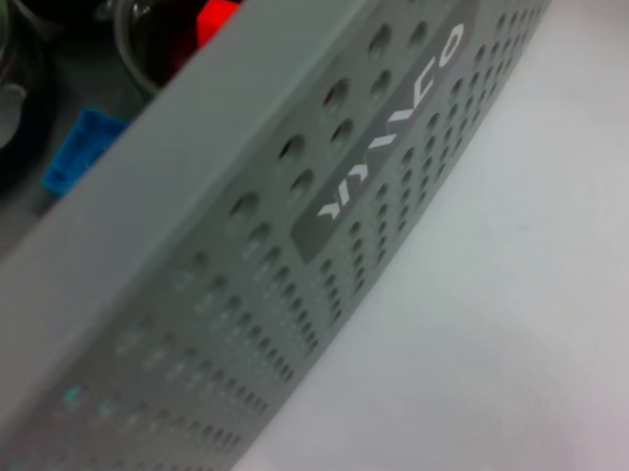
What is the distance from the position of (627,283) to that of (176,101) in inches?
6.91

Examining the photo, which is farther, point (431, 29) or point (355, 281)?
point (355, 281)

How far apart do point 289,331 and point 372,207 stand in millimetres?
32

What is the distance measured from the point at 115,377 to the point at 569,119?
191 millimetres

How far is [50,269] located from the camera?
67 mm

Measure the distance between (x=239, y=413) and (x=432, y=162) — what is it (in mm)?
77

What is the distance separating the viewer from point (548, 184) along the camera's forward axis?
0.718 feet

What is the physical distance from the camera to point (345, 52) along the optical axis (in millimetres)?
82

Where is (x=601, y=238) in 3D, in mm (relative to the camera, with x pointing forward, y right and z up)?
(211, 91, -1)

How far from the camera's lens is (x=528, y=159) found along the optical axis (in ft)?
0.729

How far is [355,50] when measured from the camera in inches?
3.36

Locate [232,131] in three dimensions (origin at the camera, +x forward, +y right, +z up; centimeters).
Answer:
(7.2, -0.9, 1.1)

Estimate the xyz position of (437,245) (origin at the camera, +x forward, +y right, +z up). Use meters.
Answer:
(0.214, 0.040, -0.003)

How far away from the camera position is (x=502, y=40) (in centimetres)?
16.2

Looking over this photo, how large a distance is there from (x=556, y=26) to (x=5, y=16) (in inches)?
7.35

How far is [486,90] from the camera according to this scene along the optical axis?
17.8 centimetres

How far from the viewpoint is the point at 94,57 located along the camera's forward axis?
0.810 ft

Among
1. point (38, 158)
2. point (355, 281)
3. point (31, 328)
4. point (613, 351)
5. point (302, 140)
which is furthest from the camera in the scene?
point (38, 158)

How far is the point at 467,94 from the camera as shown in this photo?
15.9 cm

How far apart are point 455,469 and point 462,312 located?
46 mm

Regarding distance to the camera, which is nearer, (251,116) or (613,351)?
(251,116)

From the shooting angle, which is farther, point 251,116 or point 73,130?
point 73,130

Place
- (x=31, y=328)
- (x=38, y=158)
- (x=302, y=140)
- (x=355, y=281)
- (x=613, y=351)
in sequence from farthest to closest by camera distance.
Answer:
(x=38, y=158) → (x=613, y=351) → (x=355, y=281) → (x=302, y=140) → (x=31, y=328)
